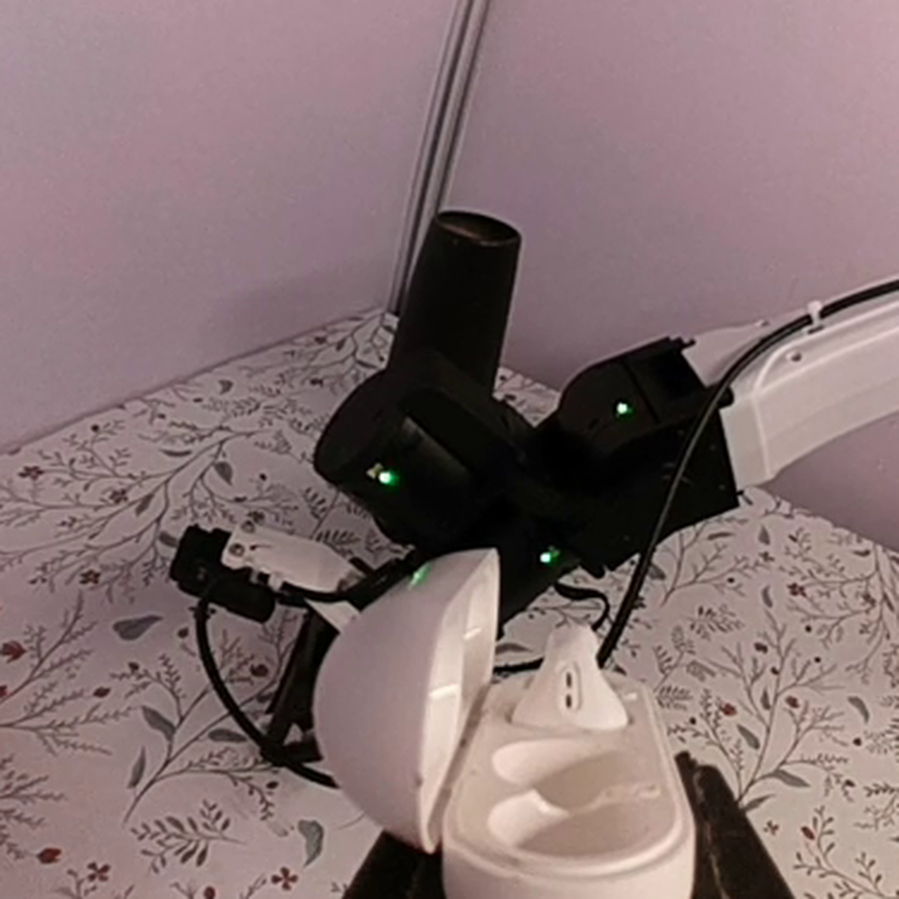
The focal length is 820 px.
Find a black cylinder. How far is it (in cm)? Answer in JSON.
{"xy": [457, 304], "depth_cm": 60.1}
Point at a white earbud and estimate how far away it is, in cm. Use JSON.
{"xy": [567, 696], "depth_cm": 8.3}
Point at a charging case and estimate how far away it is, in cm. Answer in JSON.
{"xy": [558, 818], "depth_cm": 6.7}
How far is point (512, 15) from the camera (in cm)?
83.6
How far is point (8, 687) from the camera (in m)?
0.366
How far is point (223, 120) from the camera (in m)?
0.616
